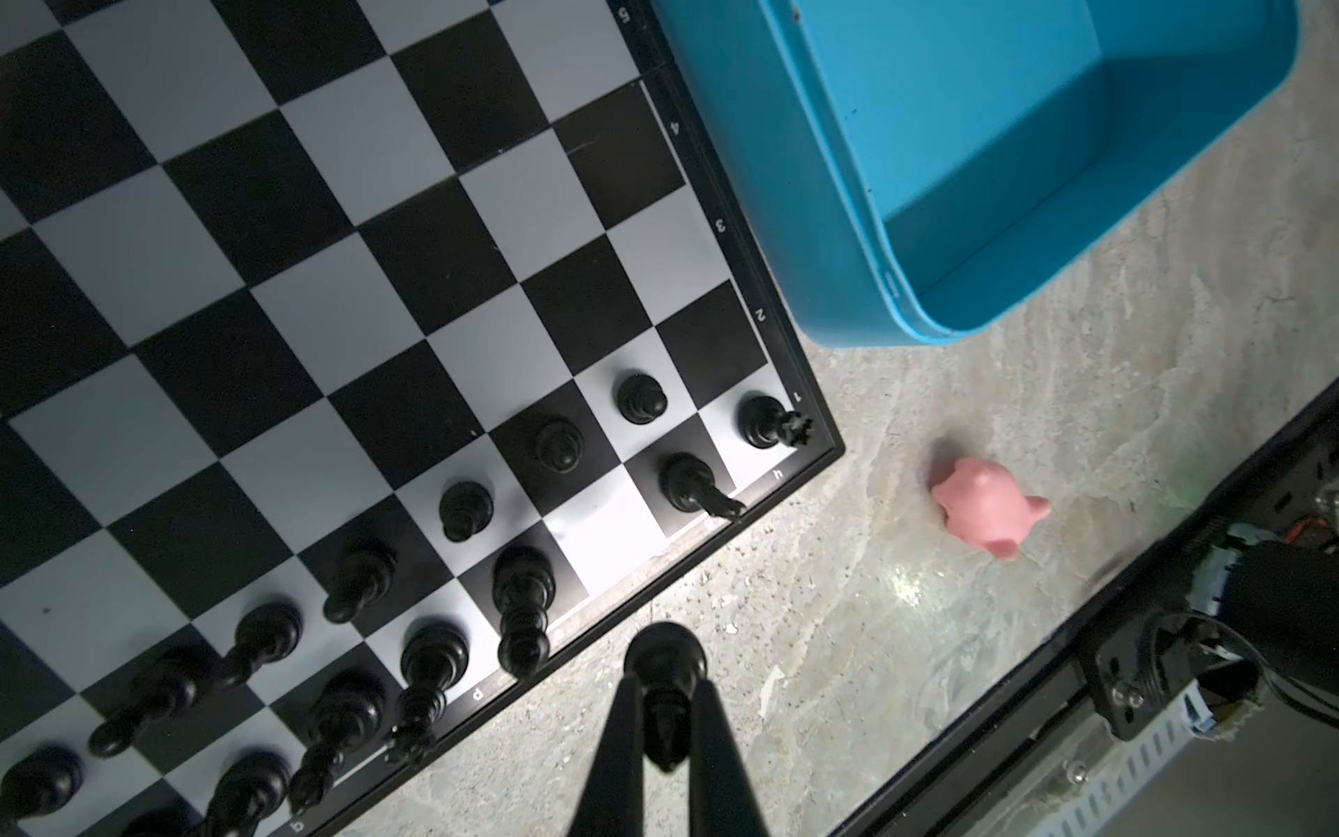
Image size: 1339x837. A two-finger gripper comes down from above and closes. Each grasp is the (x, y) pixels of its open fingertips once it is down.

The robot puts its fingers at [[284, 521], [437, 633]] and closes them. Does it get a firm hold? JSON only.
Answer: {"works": false, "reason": "blocked"}

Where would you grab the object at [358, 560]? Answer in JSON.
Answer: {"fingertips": [[329, 550], [398, 608]]}

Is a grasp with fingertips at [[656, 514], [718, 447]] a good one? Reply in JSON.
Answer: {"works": true}

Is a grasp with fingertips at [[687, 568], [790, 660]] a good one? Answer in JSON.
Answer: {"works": false, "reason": "misses"}

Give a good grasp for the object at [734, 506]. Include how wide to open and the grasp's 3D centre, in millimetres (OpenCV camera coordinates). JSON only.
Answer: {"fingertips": [[663, 531], [721, 444]], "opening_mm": 34, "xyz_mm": [11, 18, 160]}

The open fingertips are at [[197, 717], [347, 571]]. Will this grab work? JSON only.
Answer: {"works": false, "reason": "blocked"}

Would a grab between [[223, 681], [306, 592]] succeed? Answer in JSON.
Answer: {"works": true}

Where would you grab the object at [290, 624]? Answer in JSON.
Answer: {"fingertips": [[218, 596], [318, 673]]}

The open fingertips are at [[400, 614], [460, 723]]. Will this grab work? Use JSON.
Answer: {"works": true}

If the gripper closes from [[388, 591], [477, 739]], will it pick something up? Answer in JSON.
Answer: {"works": true}

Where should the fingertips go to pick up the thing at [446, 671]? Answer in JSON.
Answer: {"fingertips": [[371, 654], [493, 677]]}

